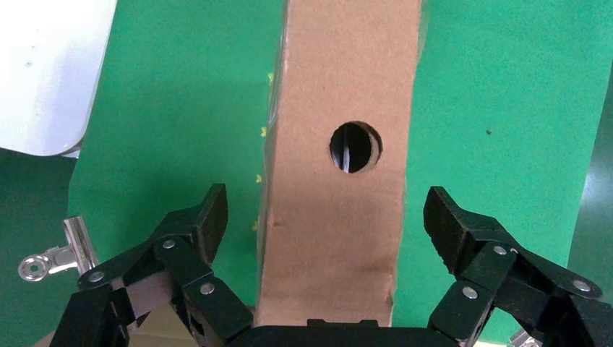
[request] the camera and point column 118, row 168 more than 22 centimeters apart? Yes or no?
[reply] yes
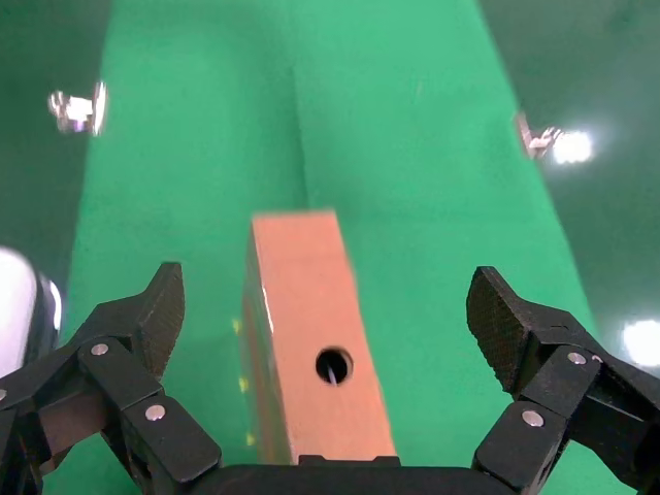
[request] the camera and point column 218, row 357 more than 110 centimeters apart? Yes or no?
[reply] no
